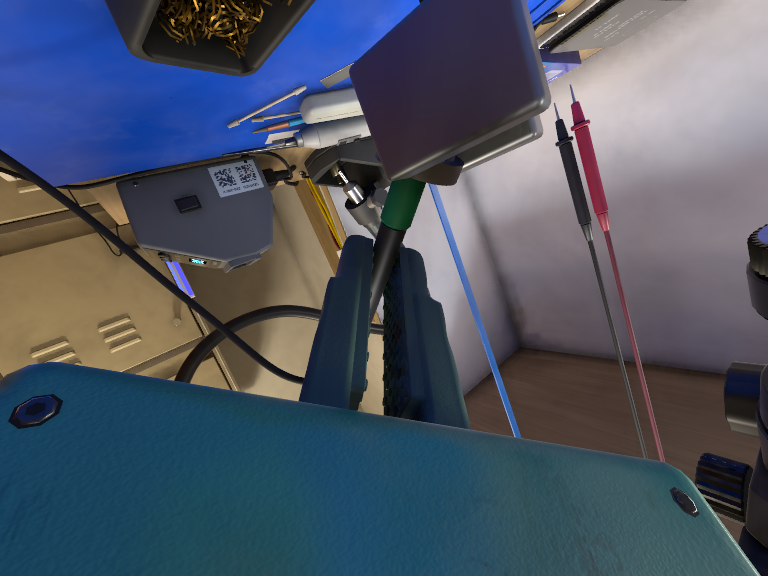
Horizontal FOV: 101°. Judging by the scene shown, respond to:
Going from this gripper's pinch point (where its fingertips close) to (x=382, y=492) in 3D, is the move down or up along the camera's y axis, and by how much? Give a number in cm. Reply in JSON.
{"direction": "down", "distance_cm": 4.6}

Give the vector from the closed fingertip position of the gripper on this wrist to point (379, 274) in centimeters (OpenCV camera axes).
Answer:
(0.0, 1.5, -2.2)

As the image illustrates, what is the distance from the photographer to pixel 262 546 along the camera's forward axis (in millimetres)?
33

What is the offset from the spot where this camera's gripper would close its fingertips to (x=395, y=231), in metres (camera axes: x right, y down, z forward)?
(0.006, 0.000, -0.033)

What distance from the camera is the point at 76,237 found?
0.978 meters

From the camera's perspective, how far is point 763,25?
1.136 ft

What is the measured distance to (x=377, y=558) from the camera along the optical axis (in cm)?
3.5

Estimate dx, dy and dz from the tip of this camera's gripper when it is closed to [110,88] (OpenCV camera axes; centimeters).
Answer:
(-14.7, -8.9, 2.6)

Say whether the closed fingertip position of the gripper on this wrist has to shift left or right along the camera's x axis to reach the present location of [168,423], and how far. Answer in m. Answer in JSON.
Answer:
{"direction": "left", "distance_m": 0.025}

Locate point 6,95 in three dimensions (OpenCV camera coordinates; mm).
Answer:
(-181, -92, 151)

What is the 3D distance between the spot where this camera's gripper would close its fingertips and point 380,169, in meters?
0.315

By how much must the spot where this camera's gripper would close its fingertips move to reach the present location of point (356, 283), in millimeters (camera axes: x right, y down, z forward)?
(-6, 19, -50)

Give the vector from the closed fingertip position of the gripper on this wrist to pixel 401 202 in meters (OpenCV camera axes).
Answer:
(0.008, -0.008, -0.041)

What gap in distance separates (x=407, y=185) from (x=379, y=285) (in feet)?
0.137

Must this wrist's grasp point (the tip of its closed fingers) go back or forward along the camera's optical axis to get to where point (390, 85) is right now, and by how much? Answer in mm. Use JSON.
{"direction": "back", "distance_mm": 70}

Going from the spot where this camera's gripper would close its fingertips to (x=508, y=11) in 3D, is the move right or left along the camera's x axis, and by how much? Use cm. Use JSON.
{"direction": "right", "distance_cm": 2.5}

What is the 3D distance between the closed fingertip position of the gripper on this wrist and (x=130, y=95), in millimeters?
175

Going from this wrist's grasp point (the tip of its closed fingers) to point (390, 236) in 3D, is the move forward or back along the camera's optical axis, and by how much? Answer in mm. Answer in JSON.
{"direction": "back", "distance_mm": 32}
